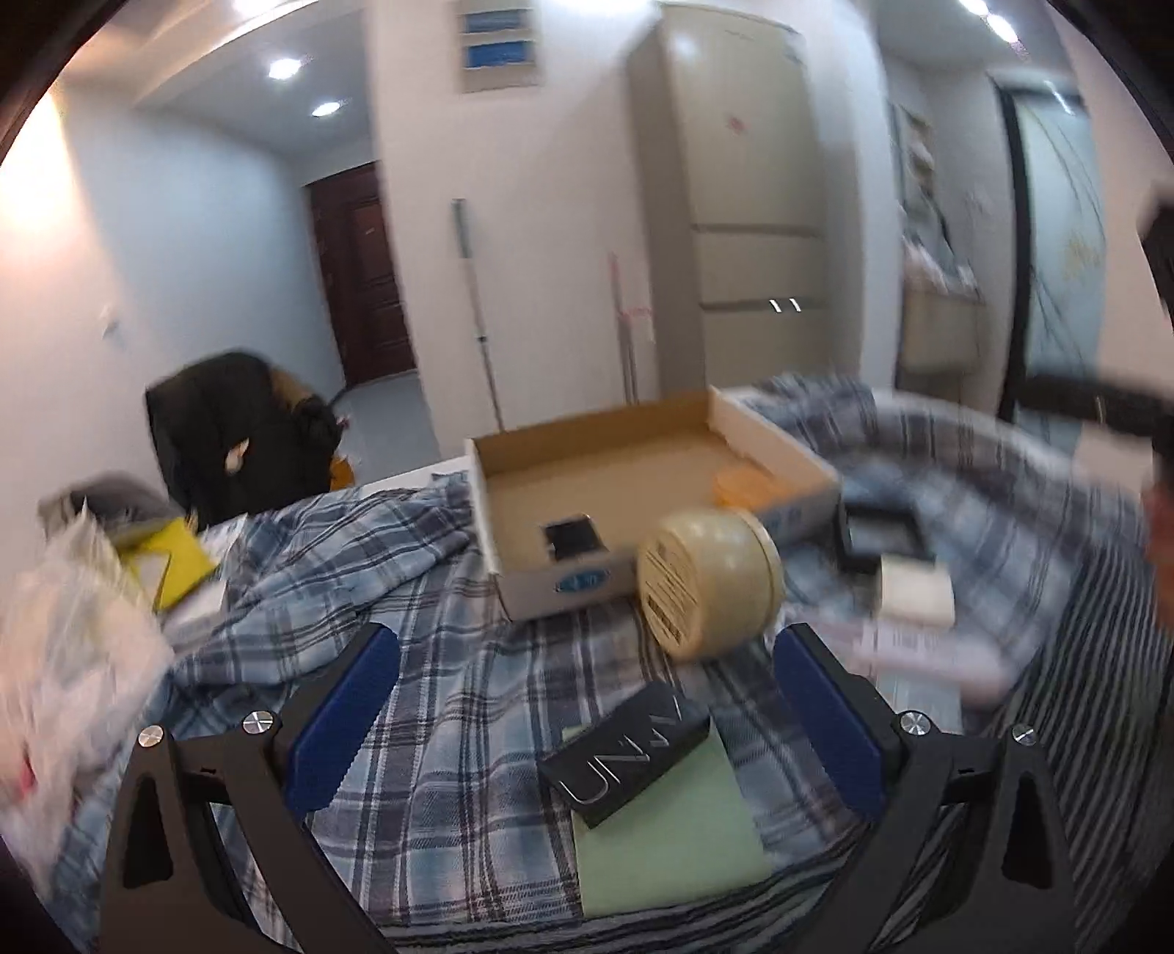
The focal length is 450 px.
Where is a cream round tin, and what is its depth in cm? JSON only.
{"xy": [709, 580], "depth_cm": 18.3}
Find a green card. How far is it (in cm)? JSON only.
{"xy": [672, 830], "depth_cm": 13.9}
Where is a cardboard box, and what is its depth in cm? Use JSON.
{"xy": [646, 506], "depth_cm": 34.3}
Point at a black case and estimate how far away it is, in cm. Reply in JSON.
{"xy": [624, 760], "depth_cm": 15.5}
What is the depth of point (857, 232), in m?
1.28
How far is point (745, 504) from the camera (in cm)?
30.6
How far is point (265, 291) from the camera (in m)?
2.36
